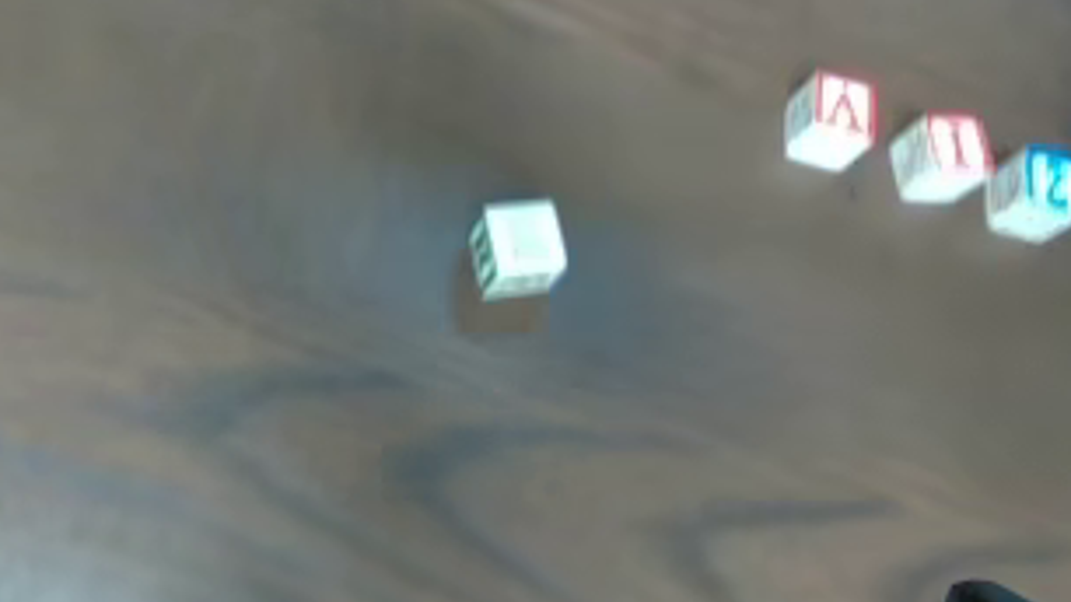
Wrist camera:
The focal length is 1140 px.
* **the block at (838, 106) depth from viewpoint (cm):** 51.9
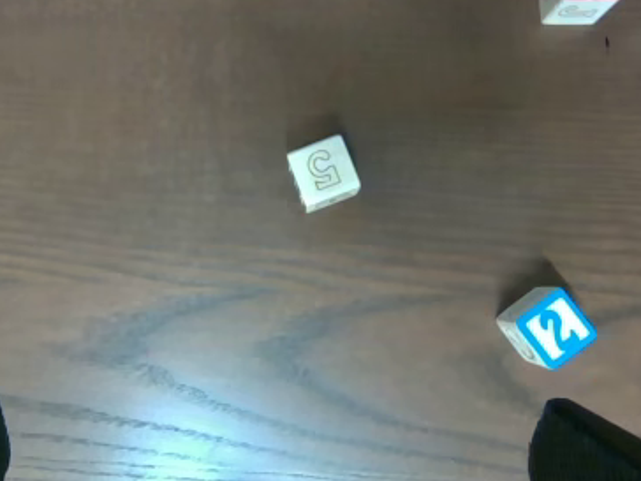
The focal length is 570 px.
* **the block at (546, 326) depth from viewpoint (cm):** 27.8
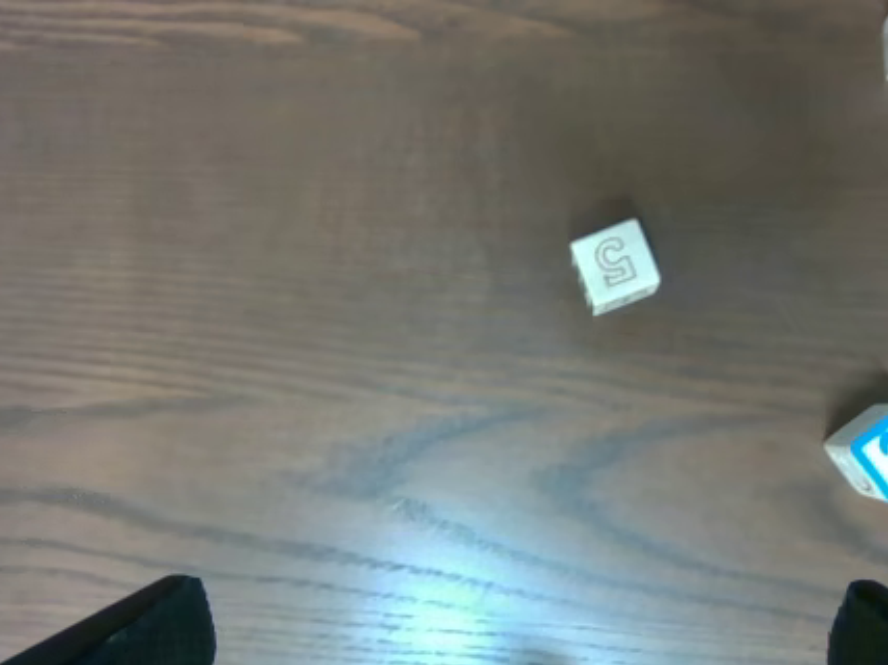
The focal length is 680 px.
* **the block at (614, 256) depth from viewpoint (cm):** 28.4
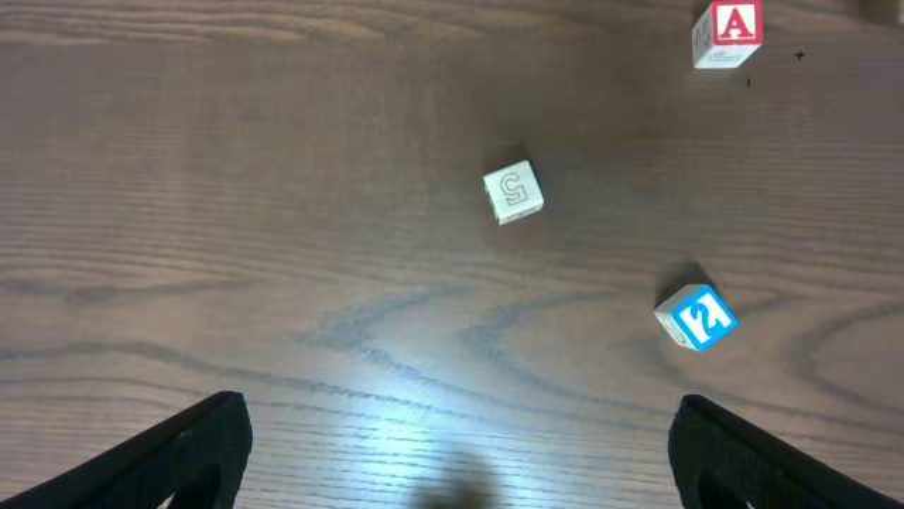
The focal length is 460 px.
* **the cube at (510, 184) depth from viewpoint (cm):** 28.7
